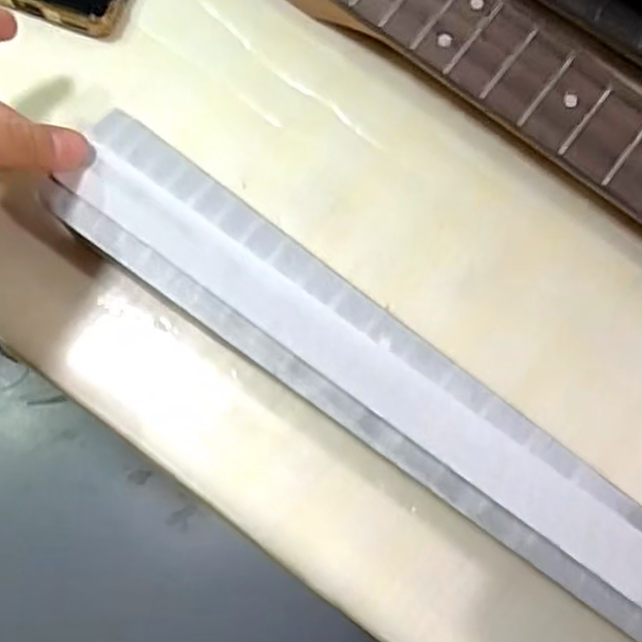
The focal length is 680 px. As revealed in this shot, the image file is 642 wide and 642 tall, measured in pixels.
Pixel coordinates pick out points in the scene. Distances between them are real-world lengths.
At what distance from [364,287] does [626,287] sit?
12.1cm

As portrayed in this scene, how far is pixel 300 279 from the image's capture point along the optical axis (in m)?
0.30

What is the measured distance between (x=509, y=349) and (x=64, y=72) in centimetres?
25.0

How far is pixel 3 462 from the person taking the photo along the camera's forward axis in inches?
42.93

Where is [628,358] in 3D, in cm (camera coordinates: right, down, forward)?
(14.4, 1.9, 30.5)

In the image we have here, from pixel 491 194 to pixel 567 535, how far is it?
164 mm

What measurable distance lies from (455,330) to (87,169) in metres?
0.17

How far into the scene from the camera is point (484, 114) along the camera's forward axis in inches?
13.19

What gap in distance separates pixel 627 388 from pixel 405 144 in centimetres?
15.6

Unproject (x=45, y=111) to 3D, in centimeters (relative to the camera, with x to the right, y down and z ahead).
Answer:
(-12.4, -9.1, 36.7)

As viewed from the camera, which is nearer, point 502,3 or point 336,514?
point 336,514

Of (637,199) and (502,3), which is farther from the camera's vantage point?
(502,3)

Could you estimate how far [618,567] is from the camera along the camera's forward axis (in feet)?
0.78

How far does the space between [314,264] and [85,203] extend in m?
0.10

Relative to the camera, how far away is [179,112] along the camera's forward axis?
370 millimetres

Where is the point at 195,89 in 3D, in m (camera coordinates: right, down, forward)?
(-0.057, -0.106, 0.374)

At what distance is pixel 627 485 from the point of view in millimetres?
290

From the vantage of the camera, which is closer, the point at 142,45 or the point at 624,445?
the point at 624,445

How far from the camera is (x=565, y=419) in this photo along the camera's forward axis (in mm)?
303

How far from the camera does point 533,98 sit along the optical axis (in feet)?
1.09

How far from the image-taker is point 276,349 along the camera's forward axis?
0.973 feet
